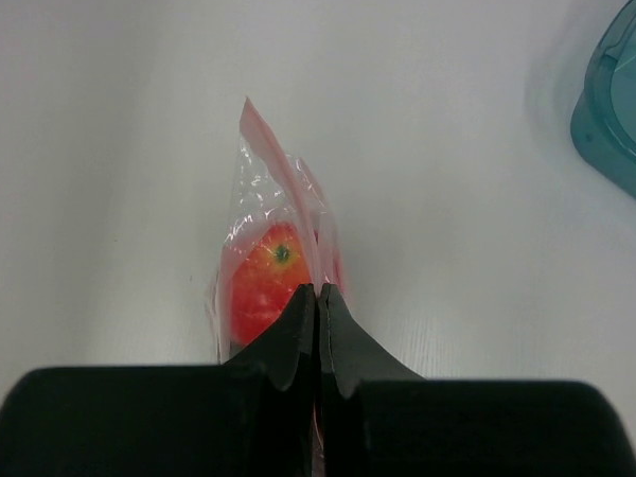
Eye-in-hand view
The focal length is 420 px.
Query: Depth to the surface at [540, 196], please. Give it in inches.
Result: 18.3 inches
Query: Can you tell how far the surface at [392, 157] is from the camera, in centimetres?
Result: 45.8 centimetres
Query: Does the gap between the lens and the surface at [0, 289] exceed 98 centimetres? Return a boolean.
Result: False
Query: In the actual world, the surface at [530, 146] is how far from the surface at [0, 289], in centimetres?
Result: 58.3 centimetres
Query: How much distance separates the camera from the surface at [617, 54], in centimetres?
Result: 40.7 centimetres
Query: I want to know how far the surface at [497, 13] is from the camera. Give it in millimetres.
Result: 501 millimetres
